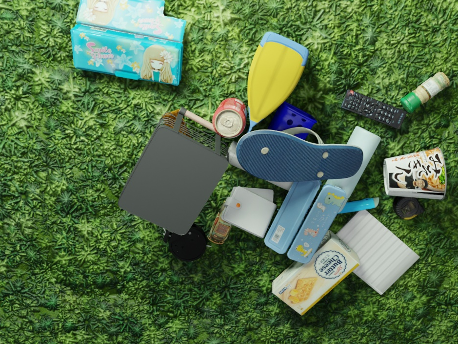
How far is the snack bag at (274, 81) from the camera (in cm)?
94.4
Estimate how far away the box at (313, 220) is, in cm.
103.1
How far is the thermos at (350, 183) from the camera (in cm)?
105.1
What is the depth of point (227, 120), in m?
0.92
